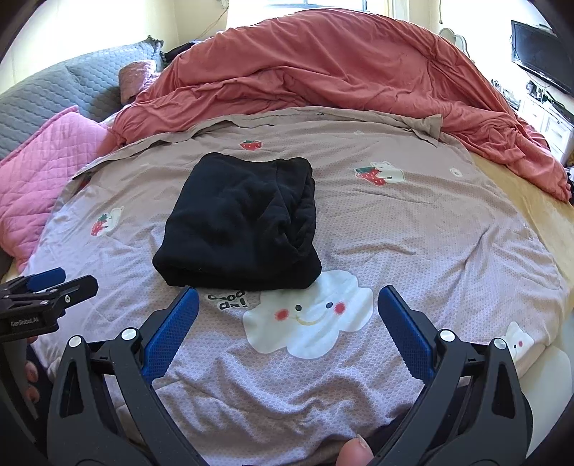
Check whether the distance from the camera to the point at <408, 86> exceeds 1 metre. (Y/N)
N

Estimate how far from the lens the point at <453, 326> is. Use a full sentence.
Along the camera's viewing axis, the point at <453, 326> is 0.177 metres out.

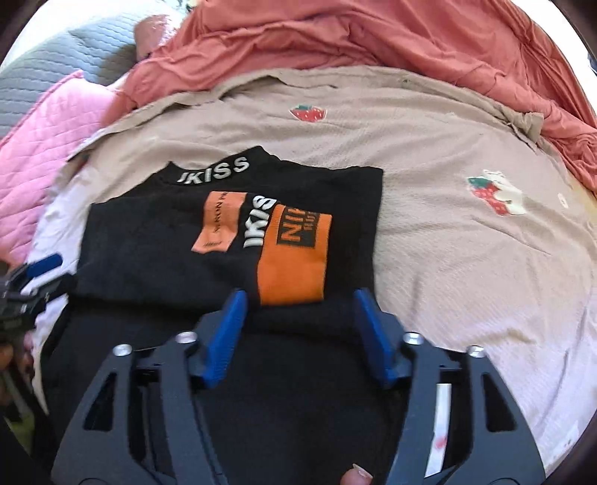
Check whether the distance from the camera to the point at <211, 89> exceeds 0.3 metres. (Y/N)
Y

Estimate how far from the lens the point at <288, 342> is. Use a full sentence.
Along the camera's viewing axis, the point at <288, 342> is 0.155 metres out.

